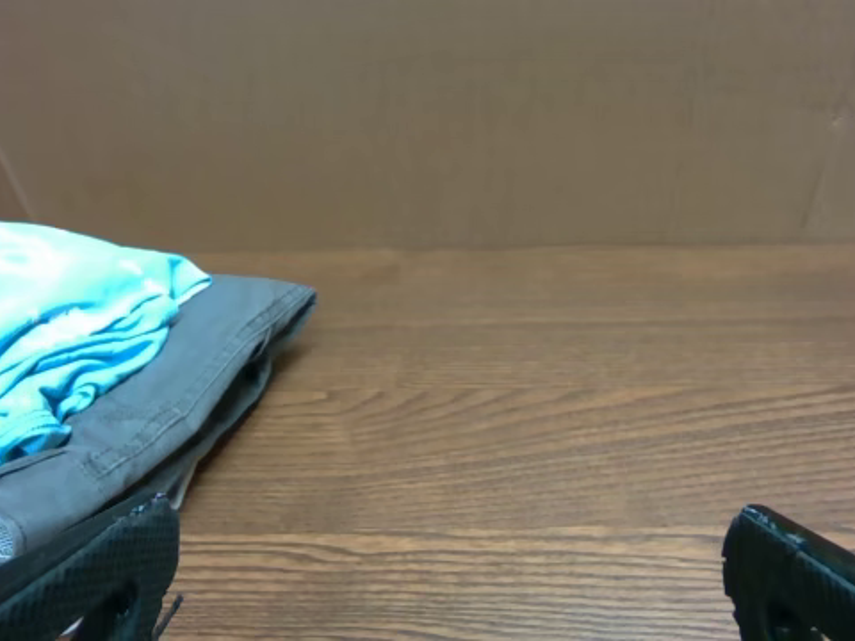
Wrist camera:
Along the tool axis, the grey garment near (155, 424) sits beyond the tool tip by 16.3 centimetres.
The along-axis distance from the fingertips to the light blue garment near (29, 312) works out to 20.9 centimetres.
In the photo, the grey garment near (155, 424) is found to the left of the gripper.
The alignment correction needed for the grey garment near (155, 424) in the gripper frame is 14.9 centimetres to the left and 9.9 centimetres down.
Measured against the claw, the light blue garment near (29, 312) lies left.
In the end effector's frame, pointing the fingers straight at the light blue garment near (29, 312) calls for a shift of 23.1 centimetres to the left and 5.9 centimetres down.
